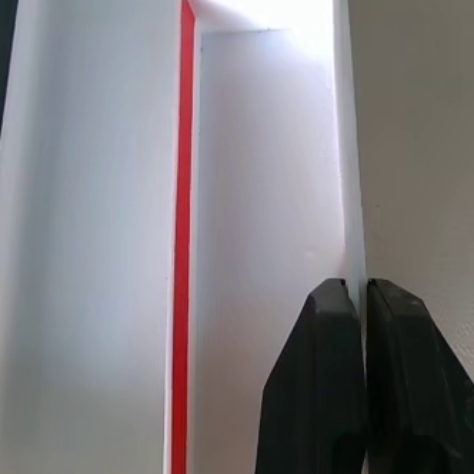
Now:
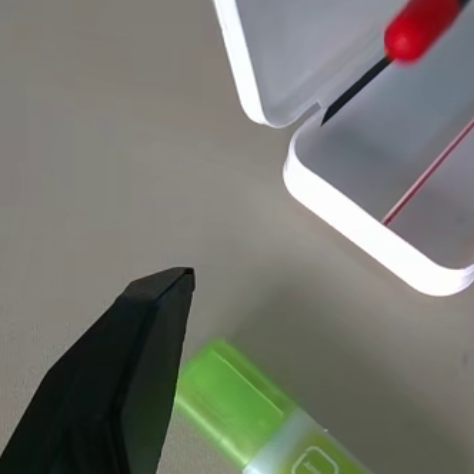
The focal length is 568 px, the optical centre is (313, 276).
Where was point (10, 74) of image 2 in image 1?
out of view
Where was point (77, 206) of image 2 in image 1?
out of view
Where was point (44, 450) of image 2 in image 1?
on the gripper
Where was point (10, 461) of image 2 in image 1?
on the gripper
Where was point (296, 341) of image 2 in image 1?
out of view
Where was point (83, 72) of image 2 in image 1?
out of view
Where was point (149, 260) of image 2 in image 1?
out of view
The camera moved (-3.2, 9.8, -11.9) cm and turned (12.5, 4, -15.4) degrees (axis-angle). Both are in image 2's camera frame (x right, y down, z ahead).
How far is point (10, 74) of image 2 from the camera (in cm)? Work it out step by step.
Match in image 1: out of view, so can't triangulate
Depth by eye ~ 22.6 cm
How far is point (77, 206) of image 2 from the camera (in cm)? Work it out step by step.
Match in image 1: out of view, so can't triangulate
Depth by eye ~ 20.2 cm
